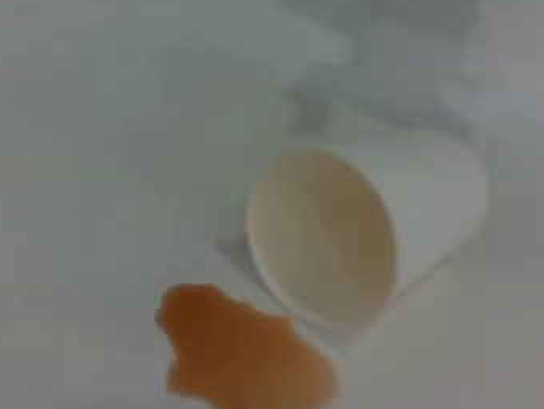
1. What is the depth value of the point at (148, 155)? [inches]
17.6
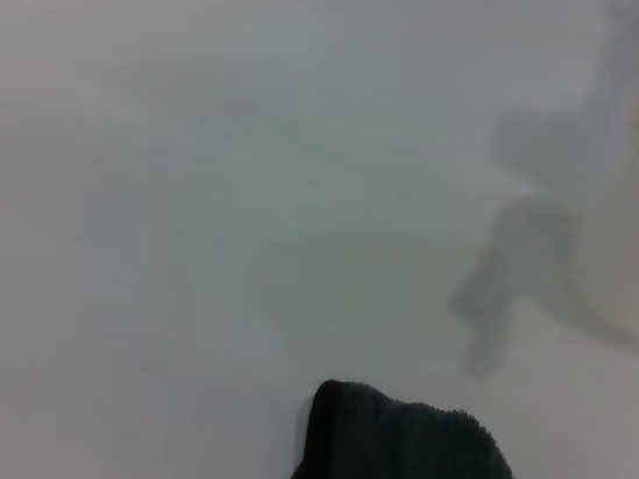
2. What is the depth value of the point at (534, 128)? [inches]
14.1
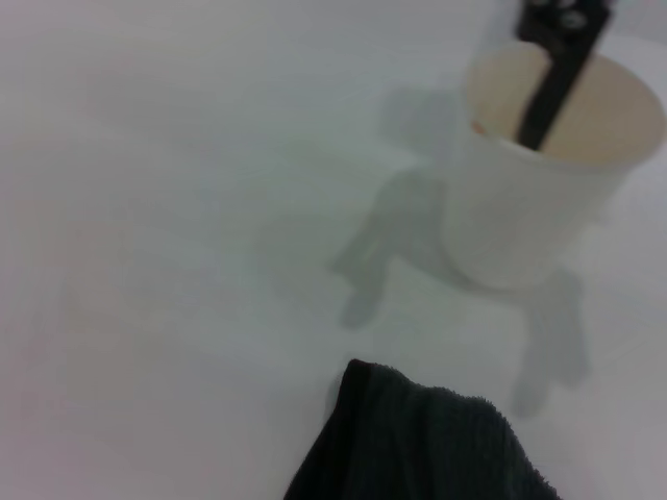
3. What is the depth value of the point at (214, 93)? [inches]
13.4
